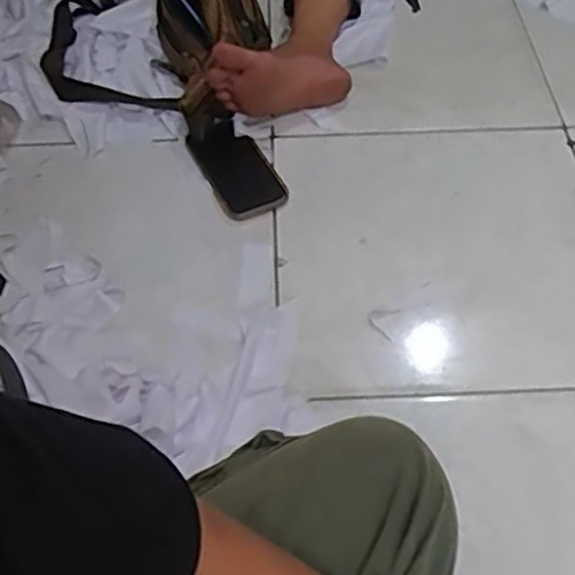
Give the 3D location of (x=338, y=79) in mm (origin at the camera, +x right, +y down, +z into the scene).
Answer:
(70, -284, 1005)

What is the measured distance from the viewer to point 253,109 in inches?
38.63

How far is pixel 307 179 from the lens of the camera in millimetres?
954

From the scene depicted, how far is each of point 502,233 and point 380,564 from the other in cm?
49.2

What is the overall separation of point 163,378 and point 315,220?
0.925 ft

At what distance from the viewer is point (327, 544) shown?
489 mm

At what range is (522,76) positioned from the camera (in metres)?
1.058

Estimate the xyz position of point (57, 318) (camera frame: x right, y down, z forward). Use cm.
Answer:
(-25.0, 3.4, 81.4)

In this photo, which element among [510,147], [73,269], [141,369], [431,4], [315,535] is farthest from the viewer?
[431,4]

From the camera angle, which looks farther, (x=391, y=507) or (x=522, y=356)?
(x=522, y=356)

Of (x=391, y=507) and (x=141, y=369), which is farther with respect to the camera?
(x=141, y=369)

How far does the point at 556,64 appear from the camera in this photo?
1.080 meters

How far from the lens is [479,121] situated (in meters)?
0.997

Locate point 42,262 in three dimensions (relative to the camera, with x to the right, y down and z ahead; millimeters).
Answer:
(-285, -29, 869)

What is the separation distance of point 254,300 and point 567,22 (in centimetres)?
69.8

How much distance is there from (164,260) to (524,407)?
1.388 ft

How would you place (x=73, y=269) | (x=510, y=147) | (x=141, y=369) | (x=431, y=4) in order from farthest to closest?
(x=431, y=4)
(x=510, y=147)
(x=73, y=269)
(x=141, y=369)

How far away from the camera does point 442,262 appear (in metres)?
0.853

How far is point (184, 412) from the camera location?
2.391 ft

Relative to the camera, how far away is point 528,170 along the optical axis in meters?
0.930

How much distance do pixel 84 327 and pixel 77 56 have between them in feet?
1.485

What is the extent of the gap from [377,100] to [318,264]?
0.970 ft

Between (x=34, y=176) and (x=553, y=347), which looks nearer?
(x=553, y=347)
